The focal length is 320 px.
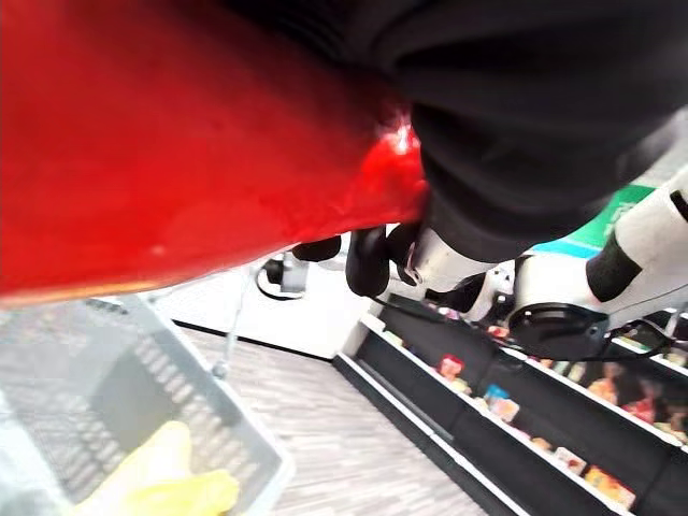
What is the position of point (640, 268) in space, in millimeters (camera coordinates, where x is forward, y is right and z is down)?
(254, 224, 0)

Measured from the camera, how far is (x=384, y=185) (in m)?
0.103

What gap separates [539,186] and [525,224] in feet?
0.068

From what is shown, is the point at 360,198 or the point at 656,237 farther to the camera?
the point at 656,237

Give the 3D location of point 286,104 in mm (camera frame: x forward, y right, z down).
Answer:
(70, -14, -35)

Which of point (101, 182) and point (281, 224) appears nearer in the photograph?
point (101, 182)

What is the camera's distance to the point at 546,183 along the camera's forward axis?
0.069 metres

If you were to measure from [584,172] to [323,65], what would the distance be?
0.063 m

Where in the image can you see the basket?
(162, 376)

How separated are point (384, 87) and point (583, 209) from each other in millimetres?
63

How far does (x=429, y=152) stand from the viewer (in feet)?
0.252

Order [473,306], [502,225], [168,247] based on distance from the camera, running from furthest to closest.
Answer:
[473,306]
[502,225]
[168,247]

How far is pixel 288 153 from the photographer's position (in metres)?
0.069

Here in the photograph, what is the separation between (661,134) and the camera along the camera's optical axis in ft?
0.199

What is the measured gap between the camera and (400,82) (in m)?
0.065

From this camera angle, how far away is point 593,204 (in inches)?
3.33

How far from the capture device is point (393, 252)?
0.634 ft

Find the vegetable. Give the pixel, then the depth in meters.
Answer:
(162, 151), 0.057 meters

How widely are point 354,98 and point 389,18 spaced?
3.4 centimetres
